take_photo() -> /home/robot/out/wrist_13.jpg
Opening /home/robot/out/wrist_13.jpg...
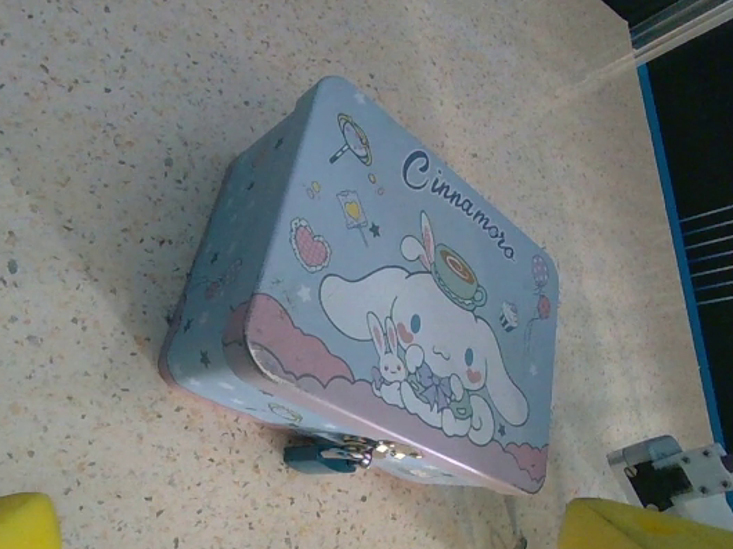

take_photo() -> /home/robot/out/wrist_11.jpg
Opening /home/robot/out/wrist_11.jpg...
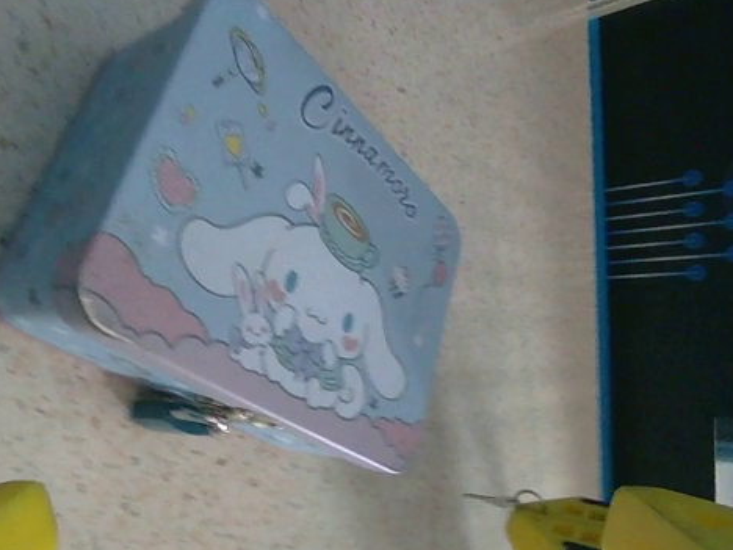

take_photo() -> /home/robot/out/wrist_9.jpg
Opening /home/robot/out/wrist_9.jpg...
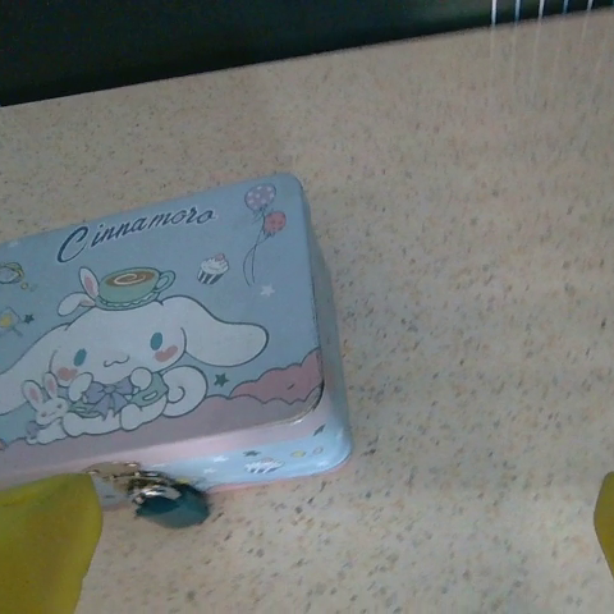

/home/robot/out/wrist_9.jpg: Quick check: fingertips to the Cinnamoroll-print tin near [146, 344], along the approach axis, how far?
~0.11 m

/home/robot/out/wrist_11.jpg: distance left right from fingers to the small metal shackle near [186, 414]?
left: 0.05 m

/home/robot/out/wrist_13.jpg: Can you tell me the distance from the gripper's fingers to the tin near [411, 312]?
~0.13 m

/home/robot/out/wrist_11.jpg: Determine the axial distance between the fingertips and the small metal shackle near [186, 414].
~0.12 m

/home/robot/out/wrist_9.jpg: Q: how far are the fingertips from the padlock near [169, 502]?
~0.15 m

